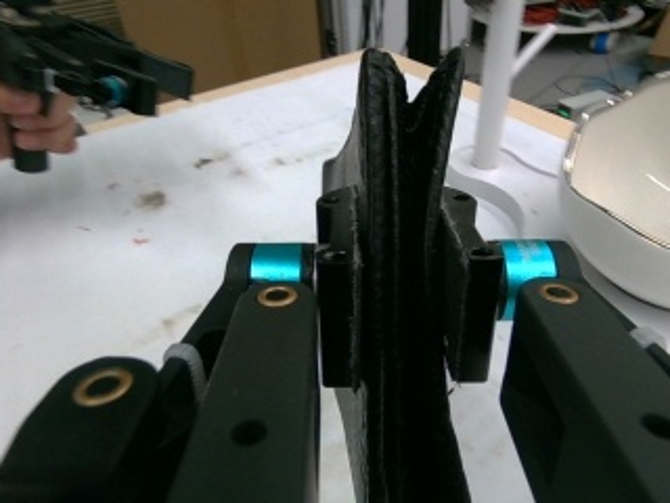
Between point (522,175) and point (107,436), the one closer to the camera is point (107,436).
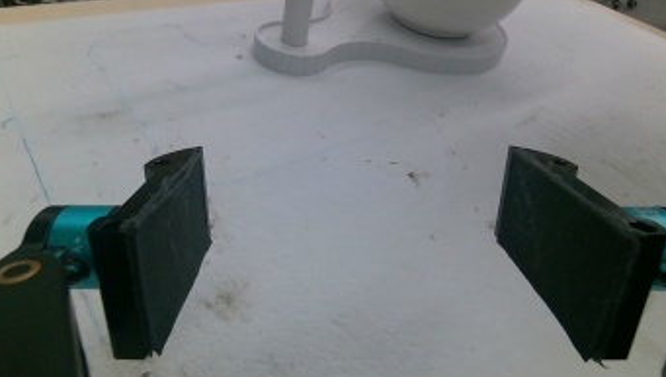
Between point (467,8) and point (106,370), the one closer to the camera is point (106,370).
